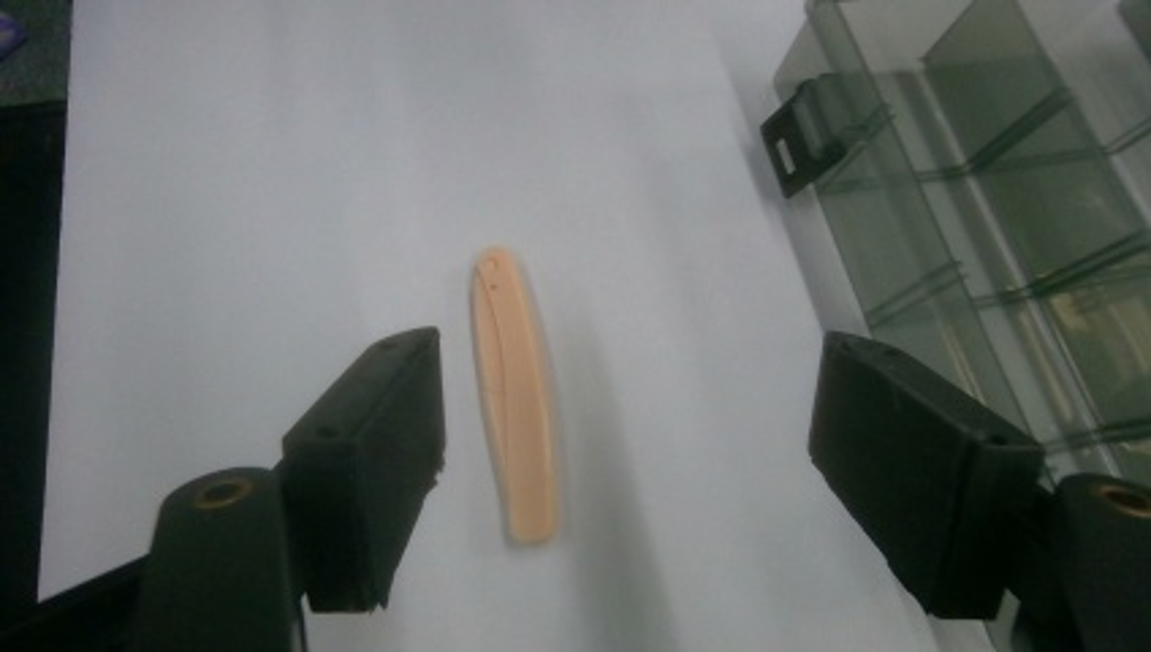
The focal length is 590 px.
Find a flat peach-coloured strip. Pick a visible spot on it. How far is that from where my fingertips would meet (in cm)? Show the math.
Where the fingertips would meet: pixel (621, 360), depth ≈ 11.2 cm
Flat peach-coloured strip: pixel (517, 408), depth ≈ 15.7 cm
Forward = object depth - fingertip depth = 15.7 - 11.2 = 4.5 cm
Right of the fingertips ≈ -2.4 cm
Down from the fingertips ≈ 1.5 cm
Straight-line distance = √(forward² + right² + down²) = √(4.5² + (-2.4)² + 1.5²) = 5.3 cm
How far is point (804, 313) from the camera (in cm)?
18.4
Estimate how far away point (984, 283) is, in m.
0.194
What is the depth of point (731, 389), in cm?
17.3
